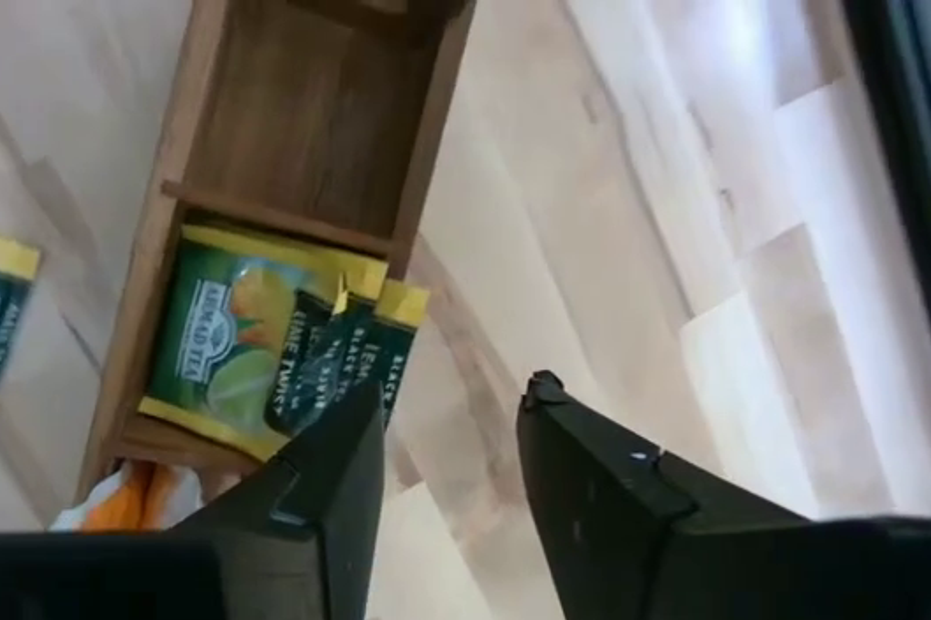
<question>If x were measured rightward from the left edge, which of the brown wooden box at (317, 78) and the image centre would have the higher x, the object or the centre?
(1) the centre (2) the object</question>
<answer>1</answer>
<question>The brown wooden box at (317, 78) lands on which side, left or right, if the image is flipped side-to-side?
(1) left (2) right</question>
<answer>2</answer>
